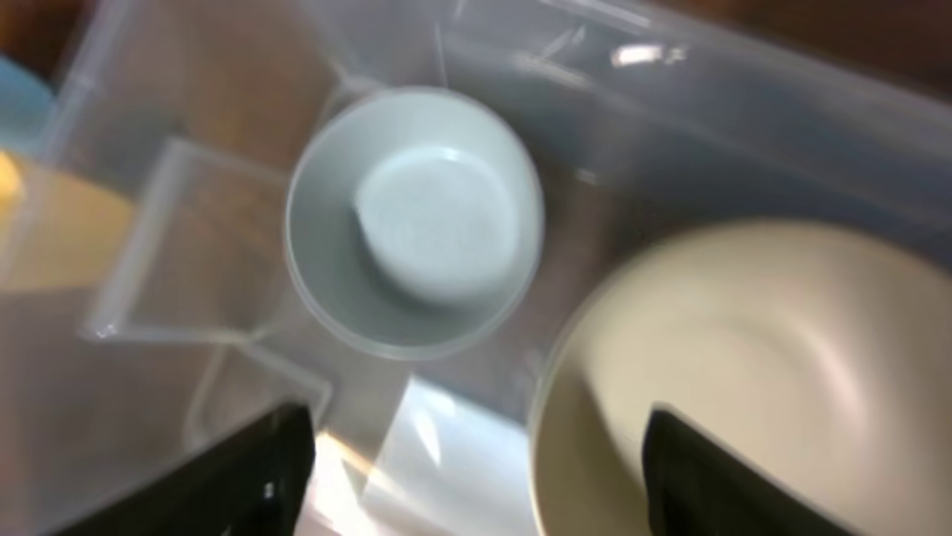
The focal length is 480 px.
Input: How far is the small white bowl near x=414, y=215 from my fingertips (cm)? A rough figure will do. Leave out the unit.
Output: 20
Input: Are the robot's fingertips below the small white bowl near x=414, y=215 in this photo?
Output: yes
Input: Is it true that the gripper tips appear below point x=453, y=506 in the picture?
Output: no
